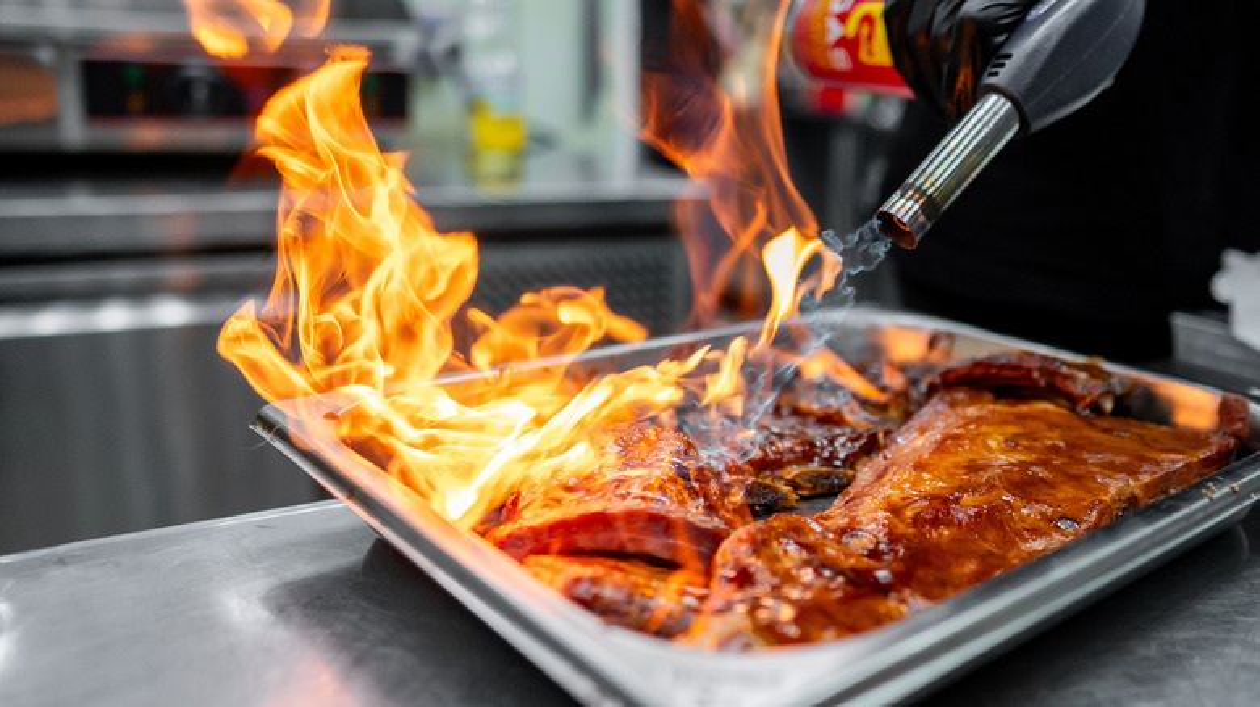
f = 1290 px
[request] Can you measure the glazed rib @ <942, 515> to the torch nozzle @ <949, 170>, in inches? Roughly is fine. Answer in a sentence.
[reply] Measured in 3D, the distance from the glazed rib @ <942, 515> to the torch nozzle @ <949, 170> is 6 inches.
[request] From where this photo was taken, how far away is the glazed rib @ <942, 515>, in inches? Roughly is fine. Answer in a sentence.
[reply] Relative to the camera, the glazed rib @ <942, 515> sits at a depth of 19 inches.
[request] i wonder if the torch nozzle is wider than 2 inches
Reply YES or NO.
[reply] NO.
